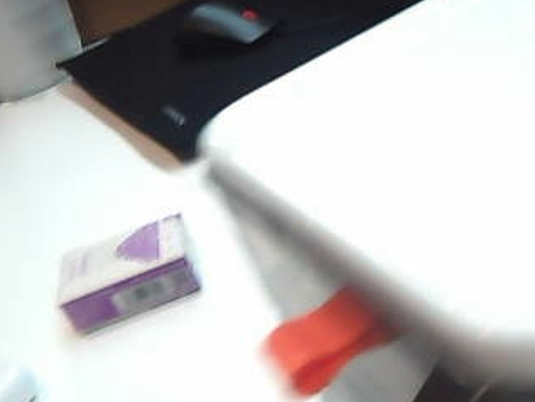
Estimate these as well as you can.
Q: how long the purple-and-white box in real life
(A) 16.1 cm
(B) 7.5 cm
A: B
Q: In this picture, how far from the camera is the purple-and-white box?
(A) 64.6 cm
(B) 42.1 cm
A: B
